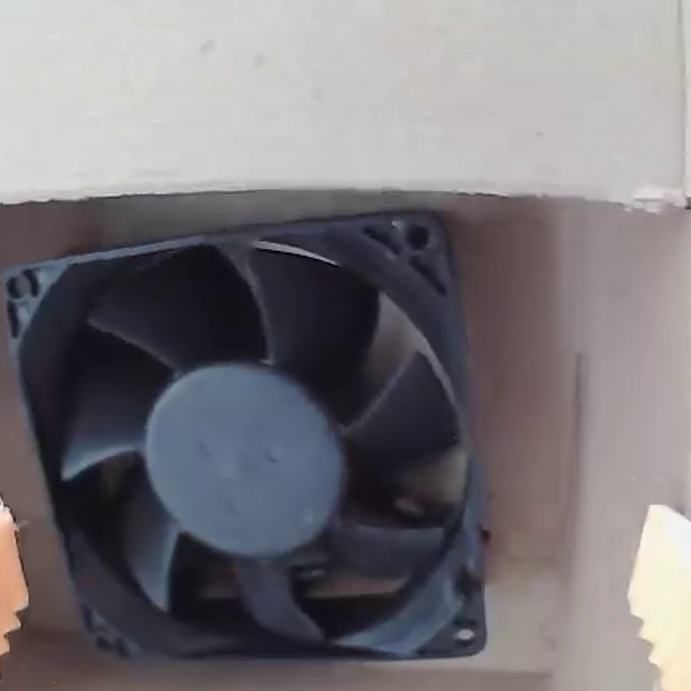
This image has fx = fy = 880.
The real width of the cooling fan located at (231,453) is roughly 92 millimetres.
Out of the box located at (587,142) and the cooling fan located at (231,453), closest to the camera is the box.
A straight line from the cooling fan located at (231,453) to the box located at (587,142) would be 104 millimetres long.
